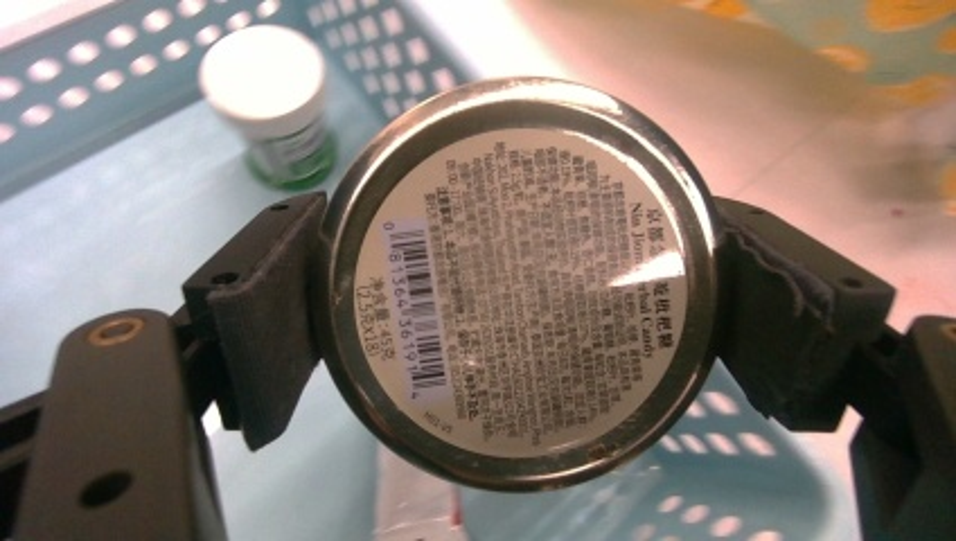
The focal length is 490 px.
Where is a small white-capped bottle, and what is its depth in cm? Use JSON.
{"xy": [264, 64], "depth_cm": 17.2}
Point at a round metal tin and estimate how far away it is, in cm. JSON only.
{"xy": [503, 199], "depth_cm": 8.4}
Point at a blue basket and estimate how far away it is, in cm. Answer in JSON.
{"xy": [131, 192], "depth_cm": 20.8}
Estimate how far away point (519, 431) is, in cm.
8.7
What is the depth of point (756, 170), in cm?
25.2
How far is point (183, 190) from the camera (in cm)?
21.1
